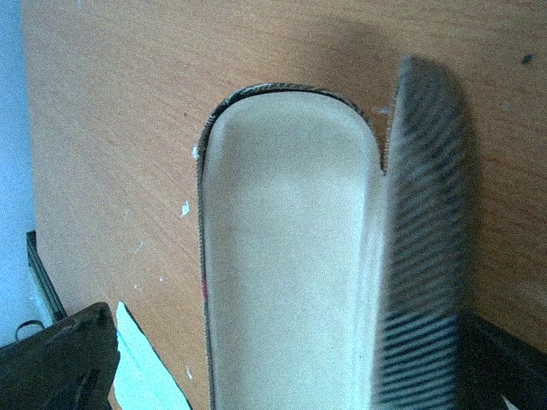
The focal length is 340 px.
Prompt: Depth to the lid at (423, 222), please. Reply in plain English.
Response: Roughly 0.083m.

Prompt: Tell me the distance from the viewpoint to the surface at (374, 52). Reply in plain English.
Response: About 0.107m from the camera.

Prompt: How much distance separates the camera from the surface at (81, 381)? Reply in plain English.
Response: 0.082m from the camera.

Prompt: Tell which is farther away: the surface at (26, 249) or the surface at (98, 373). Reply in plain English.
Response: The surface at (26, 249) is farther.

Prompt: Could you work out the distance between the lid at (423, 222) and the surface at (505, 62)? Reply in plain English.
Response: Roughly 0.046m in a straight line.

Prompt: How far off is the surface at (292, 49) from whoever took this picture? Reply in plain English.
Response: The surface at (292, 49) sits about 0.130m away.

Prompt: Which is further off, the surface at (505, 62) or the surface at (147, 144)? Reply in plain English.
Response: It would be the surface at (147, 144).

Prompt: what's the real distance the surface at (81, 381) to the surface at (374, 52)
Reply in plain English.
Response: ~0.126m

